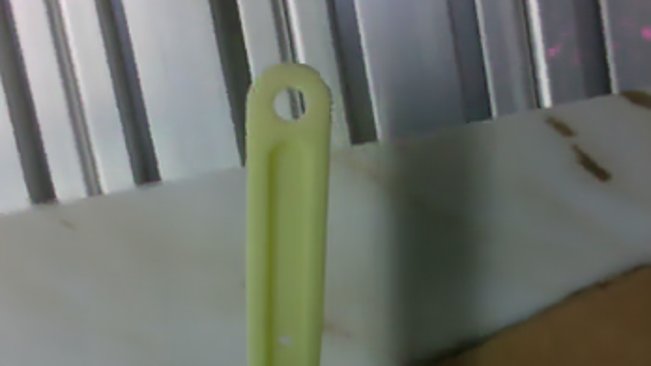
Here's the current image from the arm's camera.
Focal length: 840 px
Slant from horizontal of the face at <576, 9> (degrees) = 0
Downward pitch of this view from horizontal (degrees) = 86
